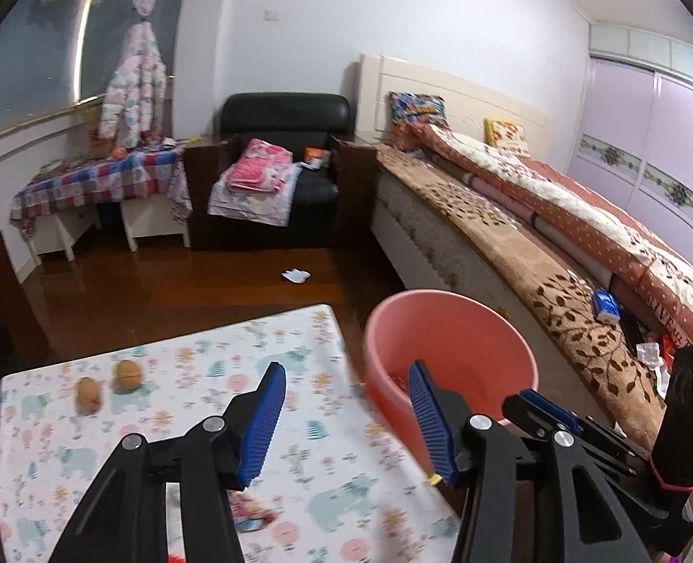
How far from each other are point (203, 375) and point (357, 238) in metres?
1.269

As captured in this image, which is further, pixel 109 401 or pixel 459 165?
pixel 459 165

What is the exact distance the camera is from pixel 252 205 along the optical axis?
4.050 feet

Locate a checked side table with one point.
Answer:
[100,186]

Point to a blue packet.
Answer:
(607, 305)

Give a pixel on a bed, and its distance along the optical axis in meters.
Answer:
[539,241], 0.682 meters

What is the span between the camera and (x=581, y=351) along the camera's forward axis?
383mm

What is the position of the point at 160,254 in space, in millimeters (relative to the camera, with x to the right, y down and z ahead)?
(-1000, -156, 1347)

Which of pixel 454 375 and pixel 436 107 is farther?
pixel 436 107

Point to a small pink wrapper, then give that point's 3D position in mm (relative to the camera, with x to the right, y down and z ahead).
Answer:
(254, 514), at (-74, 185, 171)

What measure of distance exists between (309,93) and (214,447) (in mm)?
1983

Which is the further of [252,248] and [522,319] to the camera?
[252,248]

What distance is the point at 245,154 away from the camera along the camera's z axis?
1.374 m

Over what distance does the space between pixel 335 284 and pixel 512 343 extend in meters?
0.963

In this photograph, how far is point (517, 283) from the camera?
54.9 centimetres

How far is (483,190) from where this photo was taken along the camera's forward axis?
0.996 m

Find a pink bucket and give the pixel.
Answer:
[452, 348]

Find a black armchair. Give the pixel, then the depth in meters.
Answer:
[281, 172], 1.263 meters

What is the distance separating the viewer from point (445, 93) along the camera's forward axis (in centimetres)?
164.1

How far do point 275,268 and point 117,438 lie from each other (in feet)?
3.791

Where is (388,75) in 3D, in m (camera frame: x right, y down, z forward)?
(0.261, -1.325, 1.532)

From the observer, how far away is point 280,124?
1.528 m

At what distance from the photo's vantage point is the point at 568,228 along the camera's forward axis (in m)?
0.609
